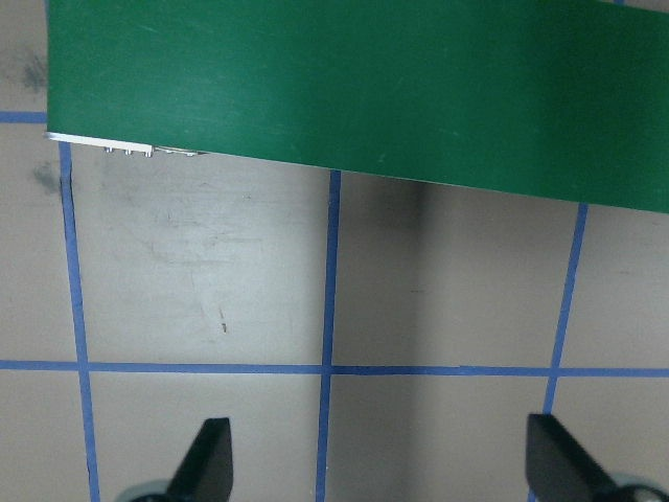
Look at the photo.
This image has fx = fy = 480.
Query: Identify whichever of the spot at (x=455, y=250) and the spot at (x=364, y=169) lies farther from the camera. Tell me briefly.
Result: The spot at (x=455, y=250) is the farther one.
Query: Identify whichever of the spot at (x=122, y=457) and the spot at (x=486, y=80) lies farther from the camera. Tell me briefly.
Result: The spot at (x=122, y=457) is the farther one.
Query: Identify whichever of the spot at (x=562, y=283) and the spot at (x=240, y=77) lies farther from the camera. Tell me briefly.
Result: The spot at (x=562, y=283) is the farther one.
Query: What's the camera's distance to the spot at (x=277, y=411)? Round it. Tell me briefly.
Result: Depth: 51 centimetres.
